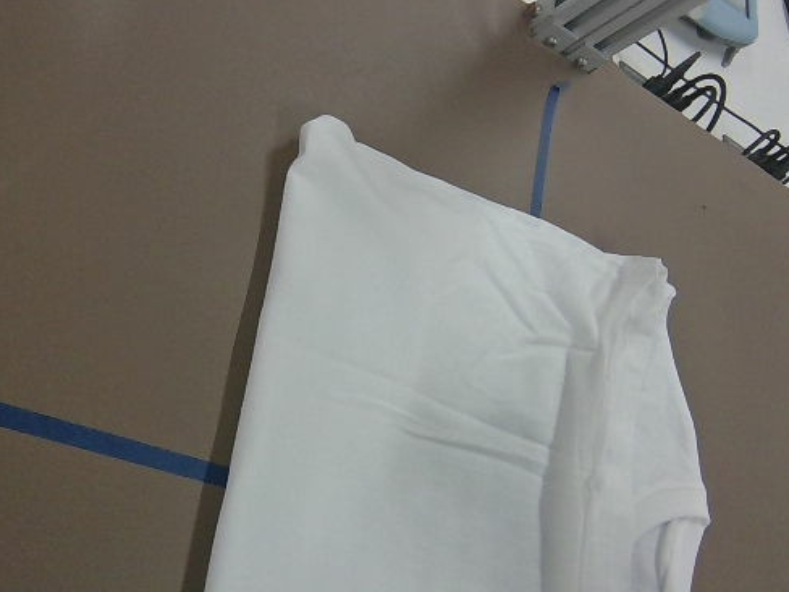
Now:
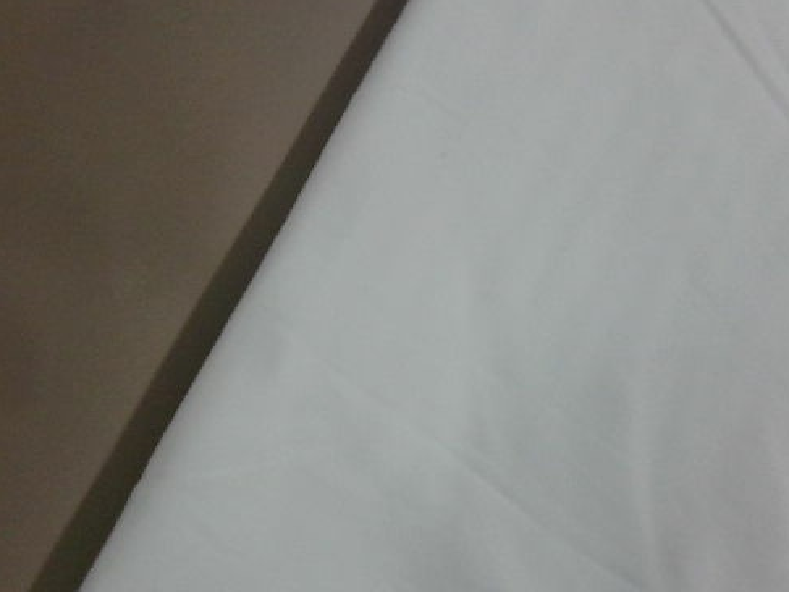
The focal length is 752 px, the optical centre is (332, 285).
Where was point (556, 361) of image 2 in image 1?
out of view
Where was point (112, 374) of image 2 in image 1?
out of view
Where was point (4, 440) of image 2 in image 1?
out of view
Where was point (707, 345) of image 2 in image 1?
out of view
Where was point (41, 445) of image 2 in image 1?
out of view
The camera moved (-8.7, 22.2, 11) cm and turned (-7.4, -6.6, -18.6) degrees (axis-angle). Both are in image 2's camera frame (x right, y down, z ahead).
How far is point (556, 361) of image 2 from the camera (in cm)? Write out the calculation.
Same point in image 1: out of view, so can't triangulate
Estimated depth ≈ 29.5 cm
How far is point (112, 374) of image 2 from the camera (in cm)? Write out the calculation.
Same point in image 1: out of view, so can't triangulate
Estimated depth ≈ 22.8 cm
